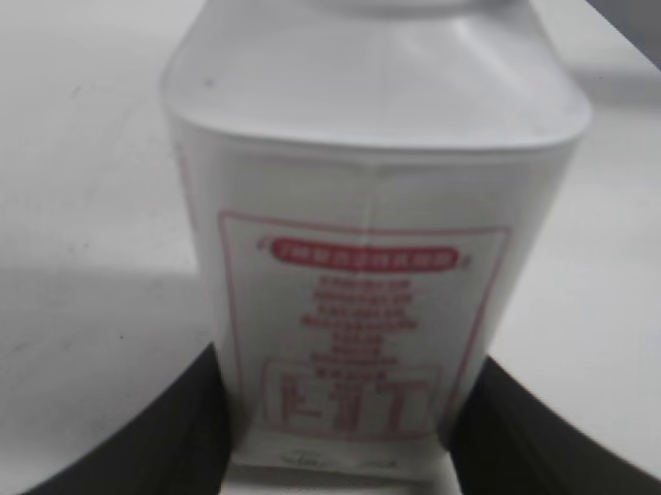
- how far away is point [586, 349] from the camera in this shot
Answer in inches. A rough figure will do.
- It's roughly 6 in from the lens.
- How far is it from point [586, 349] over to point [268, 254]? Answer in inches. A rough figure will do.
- Estimated: 4 in.
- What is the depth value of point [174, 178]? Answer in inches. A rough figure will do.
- Somewhere near 7 in.
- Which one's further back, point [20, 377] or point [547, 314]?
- It would be point [547, 314].
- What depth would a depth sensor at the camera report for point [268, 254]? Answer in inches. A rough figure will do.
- The camera is 3 in from point [268, 254].
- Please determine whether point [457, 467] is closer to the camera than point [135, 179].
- Yes.
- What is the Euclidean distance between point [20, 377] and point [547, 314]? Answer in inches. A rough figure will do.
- I'd say 6 in.
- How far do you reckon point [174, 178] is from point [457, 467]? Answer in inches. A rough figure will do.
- The distance is about 5 in.
